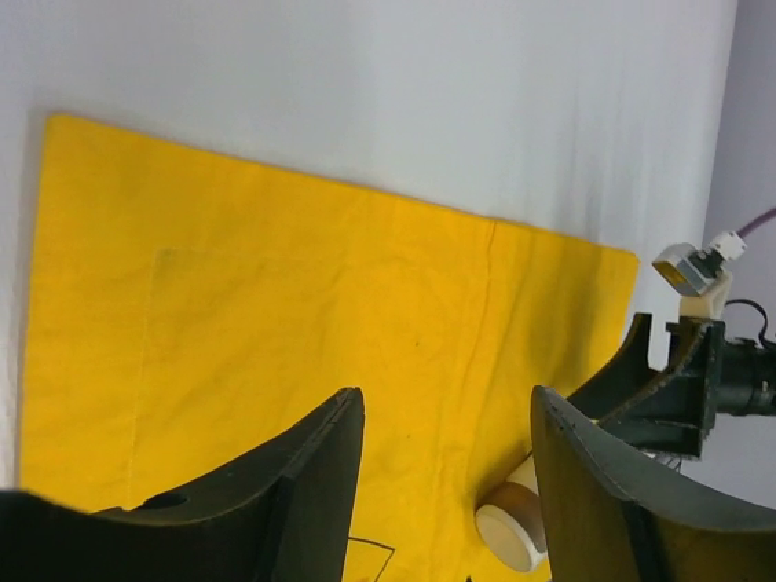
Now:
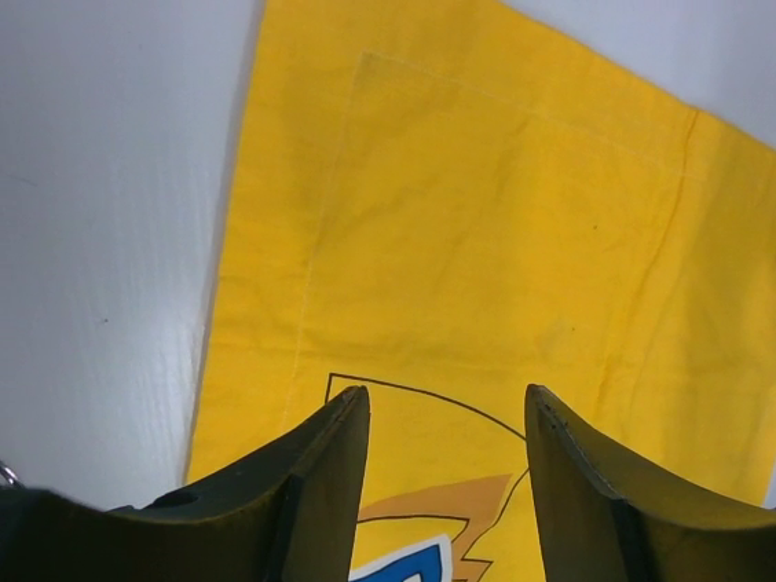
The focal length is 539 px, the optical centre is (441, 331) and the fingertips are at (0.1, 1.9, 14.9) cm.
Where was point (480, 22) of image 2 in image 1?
[281, 196]
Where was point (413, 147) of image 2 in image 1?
[227, 326]
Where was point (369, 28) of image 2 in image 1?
[162, 226]
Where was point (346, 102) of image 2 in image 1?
[146, 302]
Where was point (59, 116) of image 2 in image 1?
out of view
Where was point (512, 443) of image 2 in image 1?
[365, 552]
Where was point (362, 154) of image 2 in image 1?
[172, 347]
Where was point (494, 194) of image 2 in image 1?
[317, 344]
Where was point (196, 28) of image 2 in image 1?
out of view
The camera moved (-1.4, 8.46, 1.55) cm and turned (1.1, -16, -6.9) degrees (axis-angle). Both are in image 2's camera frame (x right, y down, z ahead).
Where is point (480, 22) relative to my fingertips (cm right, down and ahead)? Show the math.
Same point in image 1: (281, 196)
Lens distortion: small
Without the rotation = (281, 196) rotated by (-1.1, 16, 6.9) degrees = (452, 203)
Disparity in y = 203 - 22 = 181 px
Pixels from centre = 203 - 331 = -128 px
Depth = (focal length * move down - pixels from centre * move ahead) / disparity = (539 * 8.46 - (-128) * 1.55) / 181 = (4559.94 - (-198.4)) / 181 = 4758.34 / 181 = 26.3 cm
Right of the camera = (x - centre x) * depth / focal length = (480 - 441) * 26.3 / 539 = 1.9 cm
Down from the camera = (y - centre y) * depth / focal length = (22 - 331) * 26.3 / 539 = -15.1 cm
From the fingertips = (right, down, depth) - fingertips = (1.9, -15.1, 26.3) - (0.1, 1.9, 14.9) = (1.8, -17.0, 11.4) cm
Between the fingers? no
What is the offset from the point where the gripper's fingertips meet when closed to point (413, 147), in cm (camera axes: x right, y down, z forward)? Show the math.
Same point in image 1: (227, 326)
Lens distortion: small
Without the rotation = (227, 326) rotated by (-1.1, 16, 6.9) degrees = (389, 321)
Disparity in y = 321 - 147 = 174 px
Pixels from centre = 321 - 331 = -10 px
Depth = (focal length * move down - pixels from centre * move ahead) / disparity = (539 * 8.46 - (-10) * 1.55) / 174 = (4559.94 - (-15.5)) / 174 = 4575.44 / 174 = 26.3 cm
Right of the camera = (x - centre x) * depth / focal length = (413 - 441) * 26.3 / 539 = -1.4 cm
Down from the camera = (y - centre y) * depth / focal length = (147 - 331) * 26.3 / 539 = -9.0 cm
From the fingertips = (right, down, depth) - fingertips = (-1.4, -9.0, 26.3) - (0.1, 1.9, 14.9) = (-1.5, -10.9, 11.4) cm
Between the fingers? no
